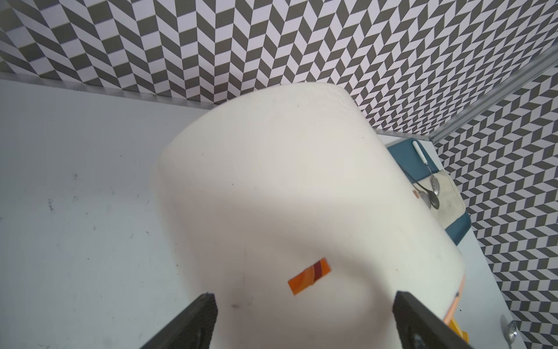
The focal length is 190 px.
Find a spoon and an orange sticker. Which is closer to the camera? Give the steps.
Spoon: at (434, 183), depth ≈ 56.2 cm
Orange sticker: at (314, 272), depth ≈ 9.9 cm
Compare the depths: 9.9 < 56.2
Closer: orange sticker
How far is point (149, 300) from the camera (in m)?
0.251
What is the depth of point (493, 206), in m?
0.598
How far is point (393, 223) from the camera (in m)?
0.123
